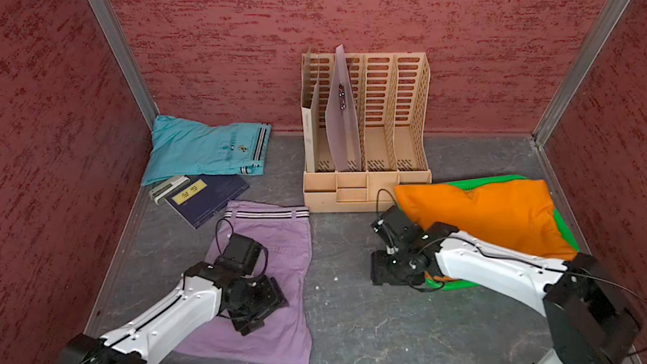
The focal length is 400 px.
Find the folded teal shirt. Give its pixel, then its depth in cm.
(179, 148), 115.5 cm
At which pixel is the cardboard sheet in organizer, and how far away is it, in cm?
(310, 117), 87.3 cm
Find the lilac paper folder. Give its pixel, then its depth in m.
(344, 148), 1.191 m
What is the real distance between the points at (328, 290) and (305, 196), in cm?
23.3
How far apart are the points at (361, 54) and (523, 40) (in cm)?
41.5
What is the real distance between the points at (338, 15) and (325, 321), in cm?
71.1
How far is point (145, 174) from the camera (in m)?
1.13
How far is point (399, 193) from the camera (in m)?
0.96
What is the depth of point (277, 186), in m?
1.11
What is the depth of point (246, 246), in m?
0.71
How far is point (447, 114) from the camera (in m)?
1.22
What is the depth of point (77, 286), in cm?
87.4
